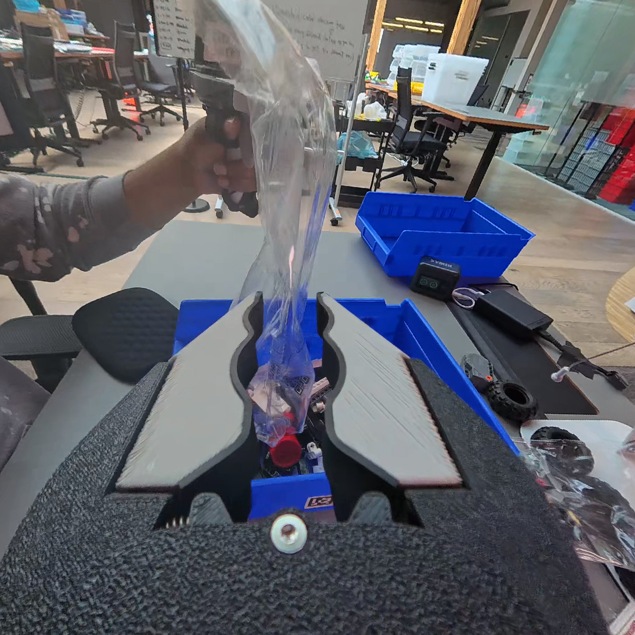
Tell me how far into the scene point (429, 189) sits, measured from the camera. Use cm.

369

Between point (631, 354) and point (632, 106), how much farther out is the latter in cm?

211

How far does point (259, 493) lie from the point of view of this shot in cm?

22

